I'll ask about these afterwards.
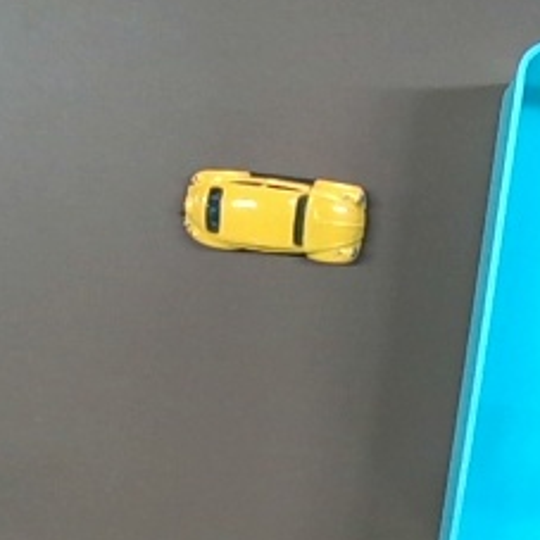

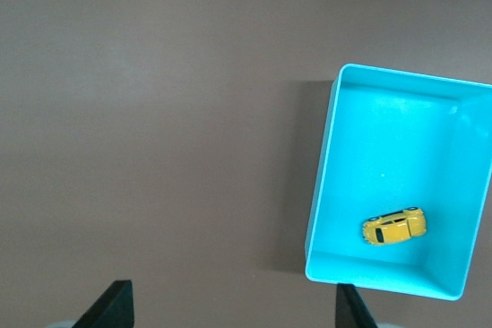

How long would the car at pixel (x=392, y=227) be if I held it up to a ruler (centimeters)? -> approx. 10 centimeters
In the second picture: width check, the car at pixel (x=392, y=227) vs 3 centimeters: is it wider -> yes
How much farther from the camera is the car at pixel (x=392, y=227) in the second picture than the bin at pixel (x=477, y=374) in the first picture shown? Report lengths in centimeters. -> 8 centimeters
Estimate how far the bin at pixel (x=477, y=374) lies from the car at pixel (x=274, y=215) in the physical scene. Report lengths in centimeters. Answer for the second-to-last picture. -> approx. 15 centimeters
